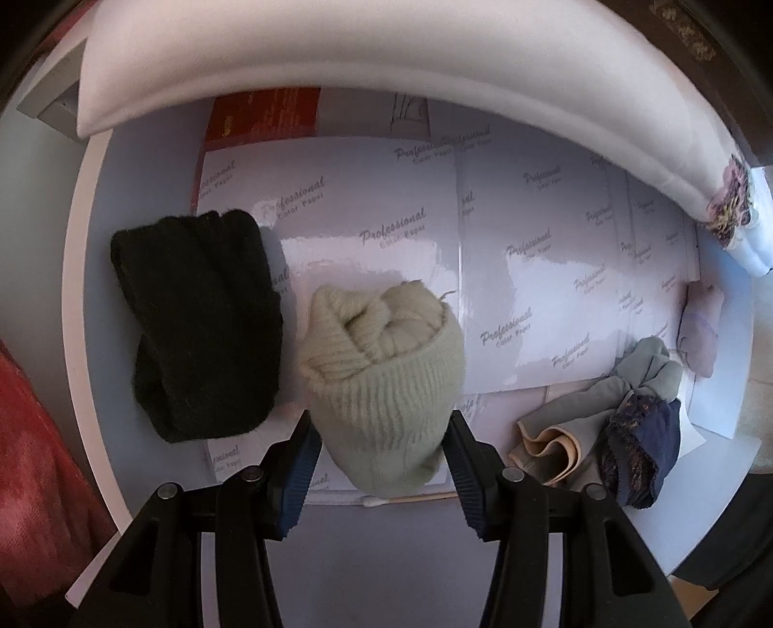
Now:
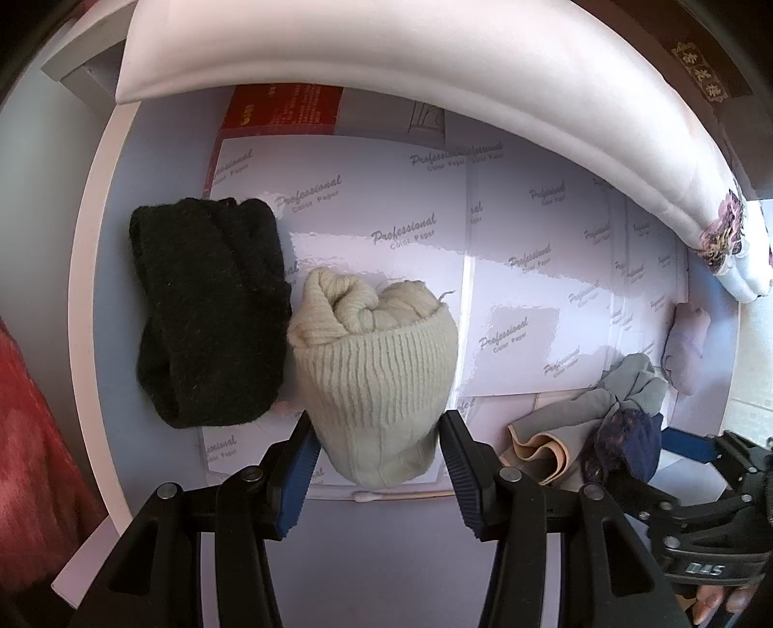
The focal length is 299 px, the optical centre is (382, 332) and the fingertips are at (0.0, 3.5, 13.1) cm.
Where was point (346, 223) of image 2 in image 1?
[333, 225]
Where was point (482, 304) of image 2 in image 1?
[482, 297]
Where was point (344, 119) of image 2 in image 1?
[324, 119]
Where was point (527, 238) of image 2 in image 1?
[524, 225]
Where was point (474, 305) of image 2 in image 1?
[473, 299]
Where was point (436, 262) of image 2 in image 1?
[430, 258]
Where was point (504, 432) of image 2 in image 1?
[513, 428]
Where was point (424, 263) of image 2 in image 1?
[417, 260]
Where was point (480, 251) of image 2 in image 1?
[476, 242]
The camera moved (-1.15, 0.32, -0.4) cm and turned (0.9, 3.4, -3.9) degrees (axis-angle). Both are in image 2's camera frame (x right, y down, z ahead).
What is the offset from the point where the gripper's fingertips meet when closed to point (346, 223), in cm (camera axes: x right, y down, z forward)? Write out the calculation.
Same point in image 1: (333, 225)
Lens distortion: small
Corrected for the turn = (333, 225) rotated by (-0.9, -3.4, 3.9) degrees = (322, 225)
Parallax in x = 322 − 346 = -24 px
Pixels from centre = 322 − 382 = -60 px
Depth = (focal length × move right − pixels from centre × move ahead) / parallax = (299 × (-1.15) − (-60) × (-0.4)) / (-24) = (-343.85 − 24) / (-24) = -367.85 / (-24) = 15.3 cm
Right of the camera ≈ -2.0 cm
Down from the camera ≈ -5.9 cm
Offset = (right, down, depth) − fingertips = (-2.0, -5.9, 15.3) − (0.0, 3.5, 13.1) = (-2.0, -9.4, 2.2) cm
Would the fingertips close on that exact spot? no
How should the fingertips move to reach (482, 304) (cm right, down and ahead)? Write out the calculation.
Same point in image 1: (482, 297)
Lens distortion: small
Corrected for the turn = (482, 297) rotated by (-0.9, -3.4, 3.9) degrees = (464, 308)
Parallax in x = 464 − 482 = -18 px
Pixels from centre = 464 − 382 = 82 px
Depth = (focal length × move right − pixels from centre × move ahead) / parallax = (299 × (-1.15) − 82 × (-0.4)) / (-18) = (-343.85 − (-32.8)) / (-18) = -311.05 / (-18) = 17.3 cm
Right of the camera ≈ 6.0 cm
Down from the camera ≈ -1.7 cm
Offset = (right, down, depth) − fingertips = (6.0, -1.7, 17.3) − (0.0, 3.5, 13.1) = (6.0, -5.2, 4.2) cm
Would the fingertips close on that exact spot? no
